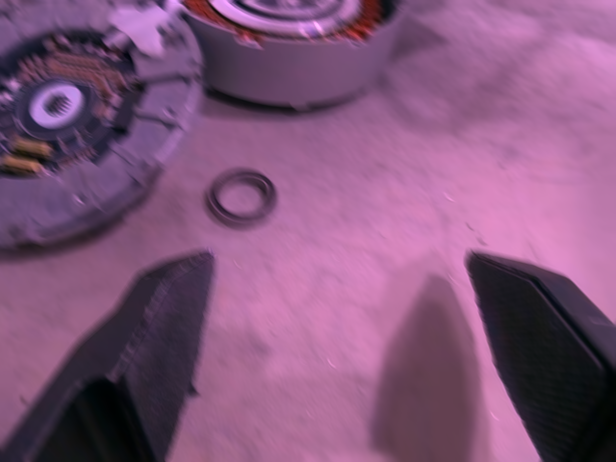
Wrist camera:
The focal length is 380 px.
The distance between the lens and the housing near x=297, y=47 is 11.8 cm.
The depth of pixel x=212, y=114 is 13.6 cm.
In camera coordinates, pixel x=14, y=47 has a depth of 11.9 cm.
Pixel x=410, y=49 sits 17.5 cm from the camera.
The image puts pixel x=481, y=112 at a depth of 15.8 cm.
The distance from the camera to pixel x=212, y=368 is 9.2 cm.
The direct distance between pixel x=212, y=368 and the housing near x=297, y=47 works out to 9.7 cm.
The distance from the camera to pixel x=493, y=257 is 9.4 cm.
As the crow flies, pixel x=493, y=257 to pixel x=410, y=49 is 12.2 cm.
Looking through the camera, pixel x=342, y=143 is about 13.6 cm away.
